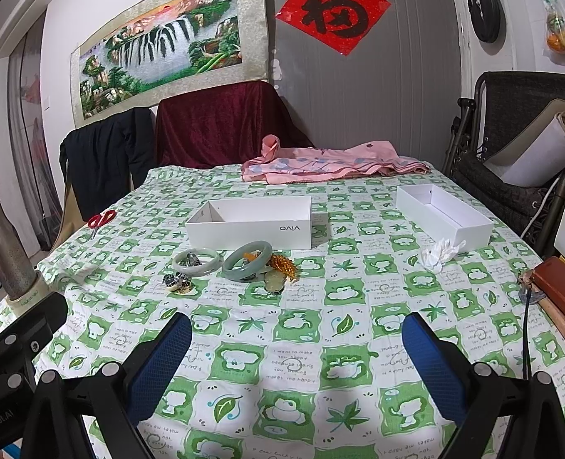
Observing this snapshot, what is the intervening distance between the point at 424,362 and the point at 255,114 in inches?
31.76

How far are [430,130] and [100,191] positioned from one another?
1.422 meters

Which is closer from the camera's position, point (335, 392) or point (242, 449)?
point (242, 449)

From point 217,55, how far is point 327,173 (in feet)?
2.269

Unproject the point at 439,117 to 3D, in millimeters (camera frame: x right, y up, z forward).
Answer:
(619, 460, 813)

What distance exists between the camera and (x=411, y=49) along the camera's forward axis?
2.339 ft

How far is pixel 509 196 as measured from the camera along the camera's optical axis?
43.6 cm

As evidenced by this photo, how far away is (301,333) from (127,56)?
1.354 metres

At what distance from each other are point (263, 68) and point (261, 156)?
1.248 ft

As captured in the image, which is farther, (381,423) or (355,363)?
(355,363)

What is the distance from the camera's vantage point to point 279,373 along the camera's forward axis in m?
0.186

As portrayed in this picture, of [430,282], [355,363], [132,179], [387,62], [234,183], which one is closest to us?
[355,363]

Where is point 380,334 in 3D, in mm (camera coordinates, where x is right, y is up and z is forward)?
(90, -96, 210)

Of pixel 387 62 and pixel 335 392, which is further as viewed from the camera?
pixel 387 62

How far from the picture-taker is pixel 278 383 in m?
0.178

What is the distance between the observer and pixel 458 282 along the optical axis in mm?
250

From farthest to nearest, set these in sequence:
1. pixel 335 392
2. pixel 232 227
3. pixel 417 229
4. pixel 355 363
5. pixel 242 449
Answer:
pixel 417 229, pixel 232 227, pixel 355 363, pixel 335 392, pixel 242 449

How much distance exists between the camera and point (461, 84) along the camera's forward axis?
720 mm

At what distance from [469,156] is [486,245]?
51.8 centimetres

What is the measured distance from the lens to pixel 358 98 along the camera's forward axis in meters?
0.859

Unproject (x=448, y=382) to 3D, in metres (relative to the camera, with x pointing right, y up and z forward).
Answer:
(0.054, -0.049, 0.059)

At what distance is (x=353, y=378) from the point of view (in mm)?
174

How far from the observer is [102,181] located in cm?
92.3
